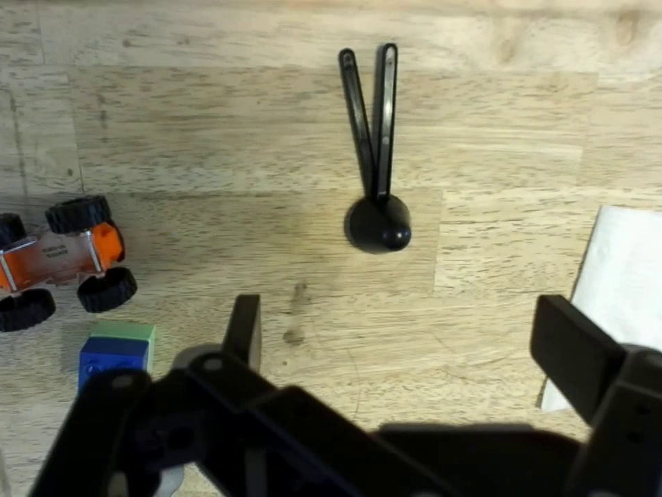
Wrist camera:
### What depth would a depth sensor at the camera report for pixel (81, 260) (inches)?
9.5 inches

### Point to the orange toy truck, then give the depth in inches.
(55, 259), 9.4 inches

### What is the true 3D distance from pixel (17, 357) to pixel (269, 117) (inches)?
7.9 inches

